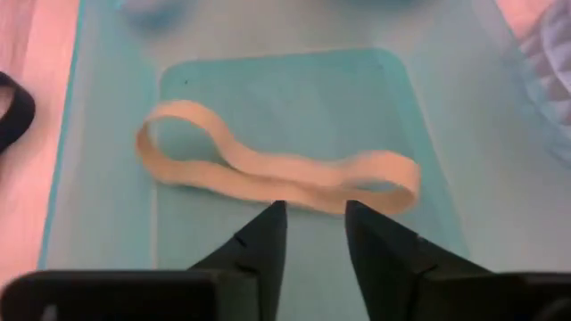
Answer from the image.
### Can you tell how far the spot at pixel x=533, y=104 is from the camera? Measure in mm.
176 mm

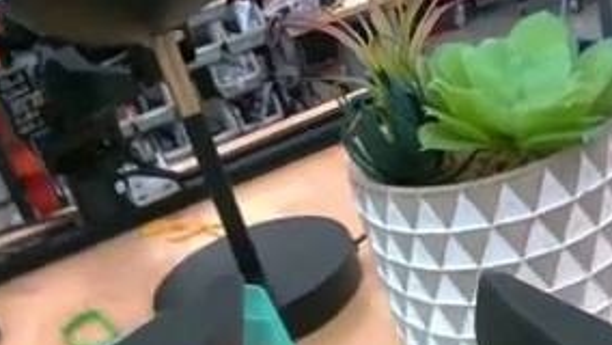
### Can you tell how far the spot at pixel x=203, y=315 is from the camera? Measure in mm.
88 mm

